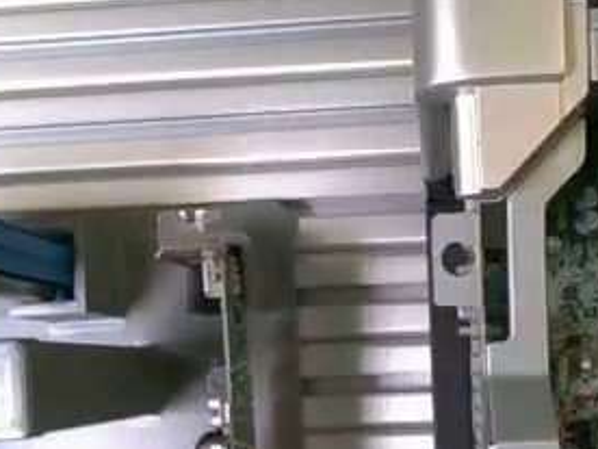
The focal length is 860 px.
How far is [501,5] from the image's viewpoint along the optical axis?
217 mm

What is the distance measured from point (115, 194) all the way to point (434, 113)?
0.690ft

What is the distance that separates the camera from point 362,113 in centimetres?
39.6

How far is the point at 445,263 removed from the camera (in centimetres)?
22.6

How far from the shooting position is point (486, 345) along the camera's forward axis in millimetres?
220

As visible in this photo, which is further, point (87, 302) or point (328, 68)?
point (328, 68)

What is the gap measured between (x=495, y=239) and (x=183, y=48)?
23.2cm

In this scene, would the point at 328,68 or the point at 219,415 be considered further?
the point at 328,68

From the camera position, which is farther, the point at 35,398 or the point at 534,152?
the point at 35,398

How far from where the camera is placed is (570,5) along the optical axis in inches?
8.47

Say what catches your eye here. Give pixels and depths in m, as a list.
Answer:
- holder (107, 393): 0.312 m

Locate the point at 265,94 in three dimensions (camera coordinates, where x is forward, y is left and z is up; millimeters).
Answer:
(405, 14, 58)

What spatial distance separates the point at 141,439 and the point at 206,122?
0.147 metres

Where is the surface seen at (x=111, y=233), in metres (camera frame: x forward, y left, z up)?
(0.386, 0.081, -0.005)

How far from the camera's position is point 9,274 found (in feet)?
1.050

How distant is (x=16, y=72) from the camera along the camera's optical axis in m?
0.427

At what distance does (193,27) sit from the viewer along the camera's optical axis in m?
0.414

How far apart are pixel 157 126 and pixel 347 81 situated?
0.090 m
